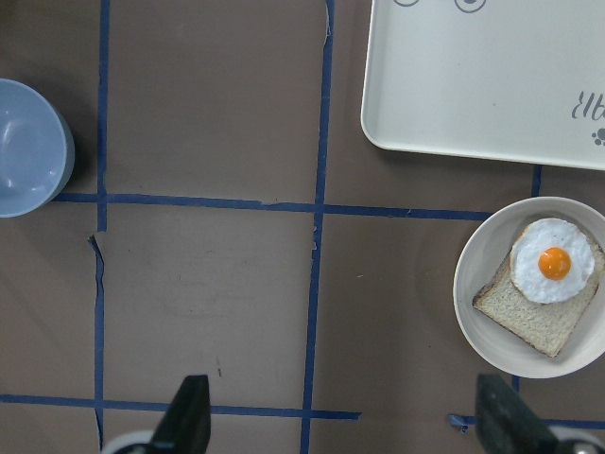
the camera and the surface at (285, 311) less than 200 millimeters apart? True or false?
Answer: False.
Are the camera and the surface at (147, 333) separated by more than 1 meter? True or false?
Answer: False.
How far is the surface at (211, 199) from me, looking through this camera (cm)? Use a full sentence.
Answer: From the lens, the surface at (211, 199) is about 48.6 centimeters away.
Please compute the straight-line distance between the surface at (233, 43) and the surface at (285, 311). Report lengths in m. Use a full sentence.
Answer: The vector from the surface at (233, 43) to the surface at (285, 311) has a length of 0.299 meters.
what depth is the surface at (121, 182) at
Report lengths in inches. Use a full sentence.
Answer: The range from the camera to the surface at (121, 182) is 19.1 inches.
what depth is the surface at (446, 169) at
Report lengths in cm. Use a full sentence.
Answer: The estimated depth of the surface at (446, 169) from the camera is 48.5 centimeters.
